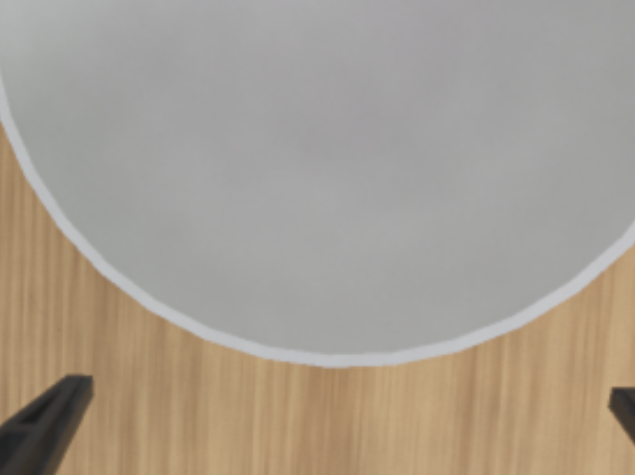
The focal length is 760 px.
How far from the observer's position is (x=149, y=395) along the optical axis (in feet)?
0.839

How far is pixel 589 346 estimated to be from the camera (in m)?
0.246

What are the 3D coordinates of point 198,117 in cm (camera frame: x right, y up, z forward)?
(-3.8, 3.8, 24.1)

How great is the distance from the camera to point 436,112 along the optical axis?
0.241m

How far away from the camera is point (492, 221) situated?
0.220 m

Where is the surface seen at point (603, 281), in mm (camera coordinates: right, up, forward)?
(90, -14, 245)

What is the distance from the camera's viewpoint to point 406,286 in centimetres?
21.4

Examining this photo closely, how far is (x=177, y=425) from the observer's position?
0.255 m

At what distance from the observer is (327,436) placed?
25.3 cm

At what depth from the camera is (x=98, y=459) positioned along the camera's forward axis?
0.258 meters

